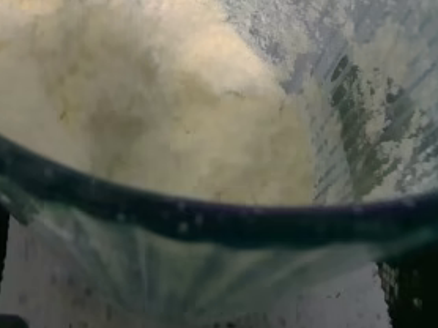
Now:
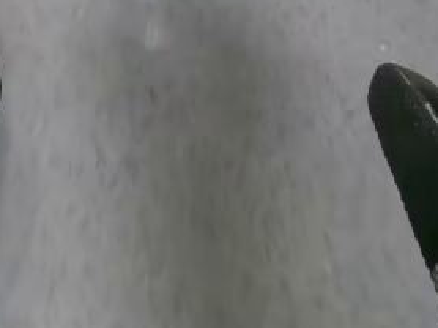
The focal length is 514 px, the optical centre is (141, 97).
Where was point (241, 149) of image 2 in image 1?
out of view
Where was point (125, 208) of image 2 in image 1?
out of view
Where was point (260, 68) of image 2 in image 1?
out of view
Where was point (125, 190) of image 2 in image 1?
out of view
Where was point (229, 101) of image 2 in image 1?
out of view
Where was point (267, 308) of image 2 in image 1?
out of view
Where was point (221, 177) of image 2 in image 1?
out of view
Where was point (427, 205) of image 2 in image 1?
on the gripper
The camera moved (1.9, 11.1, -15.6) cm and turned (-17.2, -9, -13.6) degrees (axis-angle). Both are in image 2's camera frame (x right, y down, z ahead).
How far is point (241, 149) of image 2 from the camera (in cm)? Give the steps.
Same point in image 1: out of view, so can't triangulate
Estimated depth ≈ 31.6 cm
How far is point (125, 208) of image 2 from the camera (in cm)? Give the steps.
Same point in image 1: out of view, so can't triangulate
Estimated depth ≈ 30.5 cm
